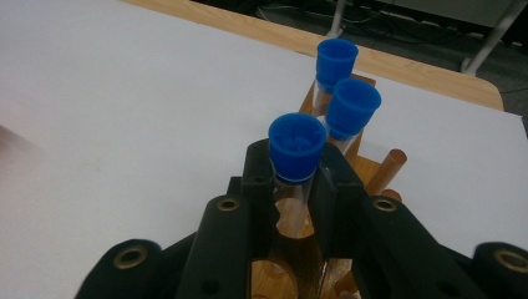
The blue cap seen at <298, 132> is approximately 1.5 centimeters in width.
Lengthwise, the blue cap seen at <298, 132> comes in at around 2.2 centimeters.
The blue cap seen at <298, 132> sits 8.2 centimeters from the camera.
